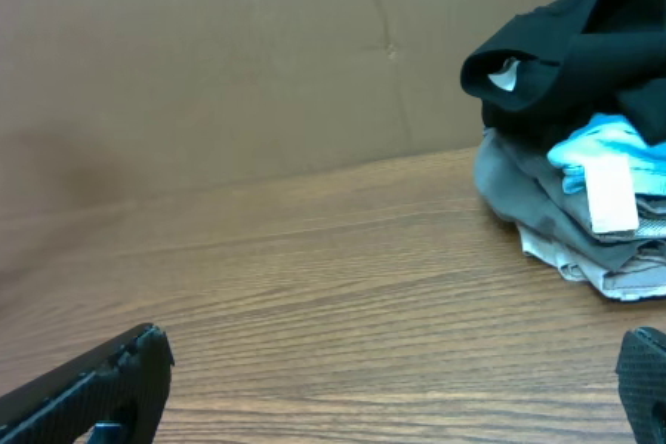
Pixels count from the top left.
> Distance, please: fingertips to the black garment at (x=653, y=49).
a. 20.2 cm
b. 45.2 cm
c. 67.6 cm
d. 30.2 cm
d
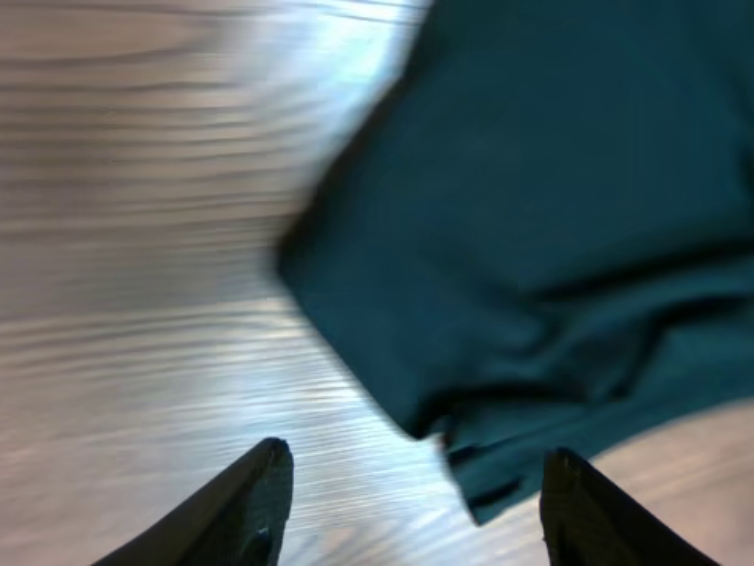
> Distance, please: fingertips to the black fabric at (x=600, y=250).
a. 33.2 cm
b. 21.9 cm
b
